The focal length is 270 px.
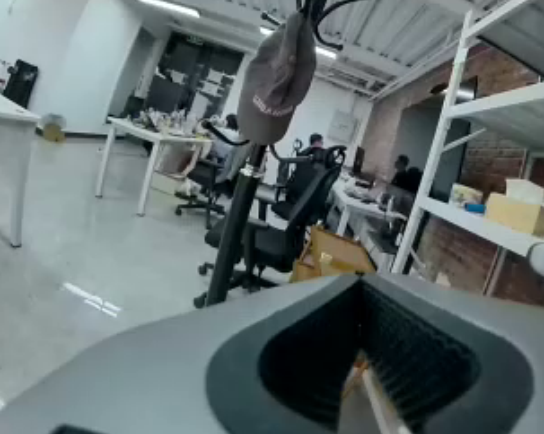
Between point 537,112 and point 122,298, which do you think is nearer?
point 537,112

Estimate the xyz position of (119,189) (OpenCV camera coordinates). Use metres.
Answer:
(-1.701, -0.239, 3.025)

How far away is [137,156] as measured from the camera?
4474 millimetres

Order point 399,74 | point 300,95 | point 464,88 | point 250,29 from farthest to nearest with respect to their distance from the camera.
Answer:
1. point 250,29
2. point 399,74
3. point 464,88
4. point 300,95

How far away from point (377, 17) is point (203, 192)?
287.9 centimetres

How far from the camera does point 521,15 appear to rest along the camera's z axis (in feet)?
1.73

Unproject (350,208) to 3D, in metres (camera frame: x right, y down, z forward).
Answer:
(0.668, -0.054, 2.287)

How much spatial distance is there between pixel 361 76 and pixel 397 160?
2.49 meters

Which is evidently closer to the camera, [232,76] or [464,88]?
[464,88]

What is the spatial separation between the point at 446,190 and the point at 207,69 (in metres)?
4.79

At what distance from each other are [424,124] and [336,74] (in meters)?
2.88

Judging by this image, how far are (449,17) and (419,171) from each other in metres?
1.83

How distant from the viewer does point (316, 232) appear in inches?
54.26

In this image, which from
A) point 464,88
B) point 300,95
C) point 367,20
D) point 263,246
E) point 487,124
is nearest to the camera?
point 300,95

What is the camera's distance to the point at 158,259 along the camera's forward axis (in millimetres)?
2093

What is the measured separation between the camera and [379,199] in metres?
2.79

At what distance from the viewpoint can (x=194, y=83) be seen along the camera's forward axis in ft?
15.50

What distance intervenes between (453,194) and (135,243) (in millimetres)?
2192

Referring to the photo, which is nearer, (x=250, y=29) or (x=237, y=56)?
(x=250, y=29)

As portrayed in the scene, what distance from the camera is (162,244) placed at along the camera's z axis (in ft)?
7.55

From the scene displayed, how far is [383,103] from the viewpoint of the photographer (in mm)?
4167

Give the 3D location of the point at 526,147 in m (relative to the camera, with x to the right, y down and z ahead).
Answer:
(1.272, -0.284, 0.947)

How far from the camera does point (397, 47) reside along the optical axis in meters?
2.93
